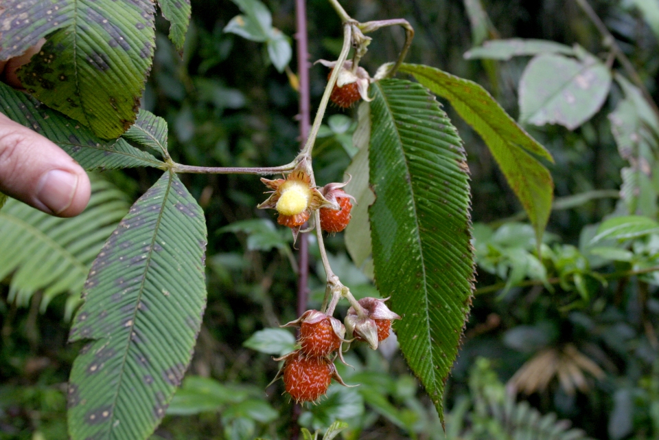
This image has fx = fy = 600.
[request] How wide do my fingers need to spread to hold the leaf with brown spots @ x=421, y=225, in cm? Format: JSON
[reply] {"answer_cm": 3.5}
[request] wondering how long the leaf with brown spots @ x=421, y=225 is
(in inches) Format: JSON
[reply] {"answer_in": 4.6}
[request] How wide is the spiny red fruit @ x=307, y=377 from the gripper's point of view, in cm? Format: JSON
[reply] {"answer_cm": 1.6}
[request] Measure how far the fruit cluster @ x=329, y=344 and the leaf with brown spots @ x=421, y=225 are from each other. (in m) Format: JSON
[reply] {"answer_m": 0.052}
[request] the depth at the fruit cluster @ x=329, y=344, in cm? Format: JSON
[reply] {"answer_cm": 19.0}
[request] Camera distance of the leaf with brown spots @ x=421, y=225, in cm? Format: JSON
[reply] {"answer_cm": 20.7}
